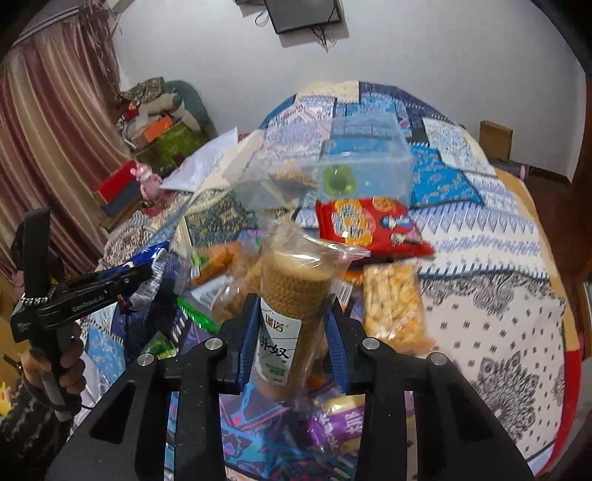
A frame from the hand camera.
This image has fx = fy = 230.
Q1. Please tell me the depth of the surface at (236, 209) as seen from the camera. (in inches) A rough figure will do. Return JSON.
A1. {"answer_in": 15}

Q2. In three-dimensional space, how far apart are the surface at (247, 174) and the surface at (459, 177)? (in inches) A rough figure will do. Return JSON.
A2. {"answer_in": 13}

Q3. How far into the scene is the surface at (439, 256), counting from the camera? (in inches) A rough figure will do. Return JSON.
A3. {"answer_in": 8}

